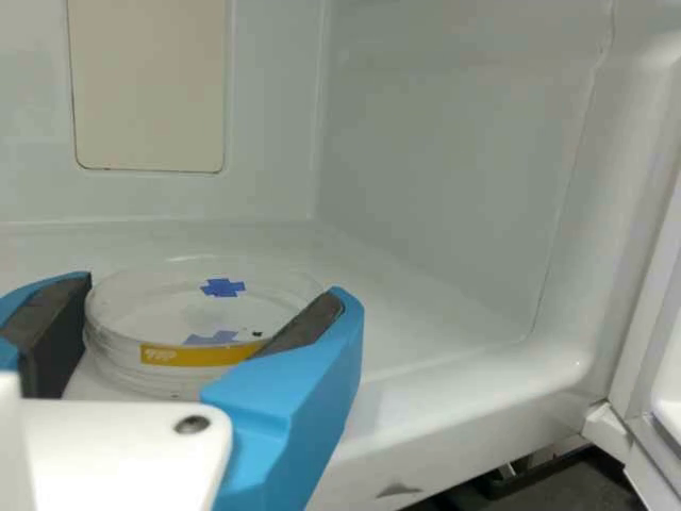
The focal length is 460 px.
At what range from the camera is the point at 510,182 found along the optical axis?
0.219 meters

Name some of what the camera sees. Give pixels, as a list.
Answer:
- petri dish [203, 358]

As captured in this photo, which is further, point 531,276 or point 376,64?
point 376,64

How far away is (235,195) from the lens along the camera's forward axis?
0.349 meters

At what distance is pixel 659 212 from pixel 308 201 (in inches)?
9.84

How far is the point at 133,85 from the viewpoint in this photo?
303 mm

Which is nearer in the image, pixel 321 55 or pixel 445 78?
pixel 445 78

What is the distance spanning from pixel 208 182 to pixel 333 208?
94mm

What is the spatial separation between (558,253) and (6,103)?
31.3 centimetres

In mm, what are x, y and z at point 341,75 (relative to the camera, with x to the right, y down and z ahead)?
(-3, -131, 338)

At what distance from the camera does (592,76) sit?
18.4cm

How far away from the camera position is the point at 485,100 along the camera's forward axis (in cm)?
22.9

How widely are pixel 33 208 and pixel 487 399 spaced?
0.287 meters

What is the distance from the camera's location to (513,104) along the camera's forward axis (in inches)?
8.49

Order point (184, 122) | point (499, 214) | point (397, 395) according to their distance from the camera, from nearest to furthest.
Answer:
point (397, 395)
point (499, 214)
point (184, 122)

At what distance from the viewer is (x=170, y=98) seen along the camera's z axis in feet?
1.034

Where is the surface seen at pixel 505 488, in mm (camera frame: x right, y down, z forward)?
(67, 97, 195)

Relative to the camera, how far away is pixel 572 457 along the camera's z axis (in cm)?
21.2
